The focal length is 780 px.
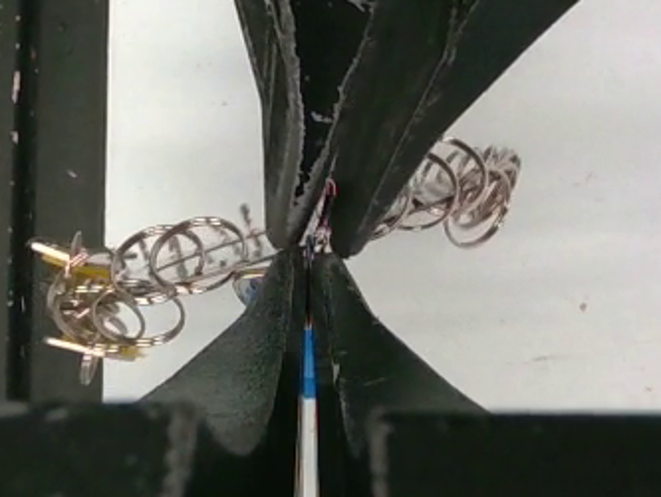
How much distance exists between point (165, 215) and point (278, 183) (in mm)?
251

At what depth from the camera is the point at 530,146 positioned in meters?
0.416

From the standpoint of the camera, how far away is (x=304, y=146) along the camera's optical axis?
5.15 inches

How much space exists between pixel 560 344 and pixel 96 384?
237 millimetres

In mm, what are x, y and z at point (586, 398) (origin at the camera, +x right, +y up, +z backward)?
(134, -78, -418)

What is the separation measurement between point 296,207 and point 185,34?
0.270 meters

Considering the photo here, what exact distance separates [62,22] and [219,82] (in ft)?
0.274

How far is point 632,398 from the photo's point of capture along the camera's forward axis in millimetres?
423

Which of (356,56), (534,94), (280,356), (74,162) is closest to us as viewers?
(280,356)

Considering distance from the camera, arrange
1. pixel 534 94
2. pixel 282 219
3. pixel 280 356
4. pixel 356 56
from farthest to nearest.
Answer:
1. pixel 534 94
2. pixel 282 219
3. pixel 356 56
4. pixel 280 356

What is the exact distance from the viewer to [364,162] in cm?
13.6

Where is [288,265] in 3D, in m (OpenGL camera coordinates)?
(-0.007, -0.003, -0.131)

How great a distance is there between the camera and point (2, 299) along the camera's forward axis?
1.190ft

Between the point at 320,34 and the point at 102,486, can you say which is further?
the point at 320,34

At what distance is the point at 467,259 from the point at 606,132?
0.108 metres

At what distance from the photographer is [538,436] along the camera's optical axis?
3.4 cm

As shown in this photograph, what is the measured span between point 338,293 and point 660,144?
369 mm

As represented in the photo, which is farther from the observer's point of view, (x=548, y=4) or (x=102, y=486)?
(x=548, y=4)

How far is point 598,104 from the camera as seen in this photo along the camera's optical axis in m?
0.425

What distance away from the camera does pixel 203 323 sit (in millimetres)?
386

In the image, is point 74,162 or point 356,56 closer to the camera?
point 356,56

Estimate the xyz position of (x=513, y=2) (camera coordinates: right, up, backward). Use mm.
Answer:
(25, 34, -106)

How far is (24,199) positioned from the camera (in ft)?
1.215
